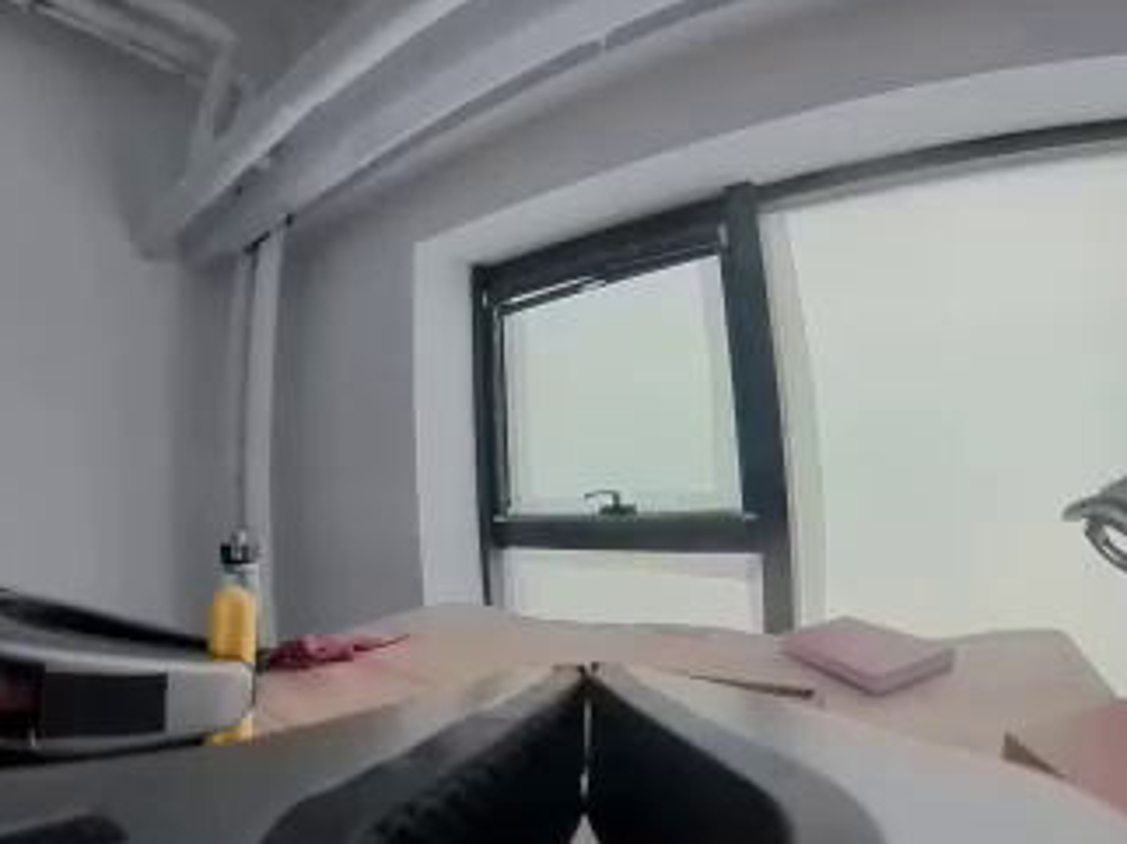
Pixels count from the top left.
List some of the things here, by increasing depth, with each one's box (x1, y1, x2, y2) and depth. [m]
yellow bottle: [206, 532, 259, 665]; 0.162 m
pink book: [784, 616, 956, 693]; 0.689 m

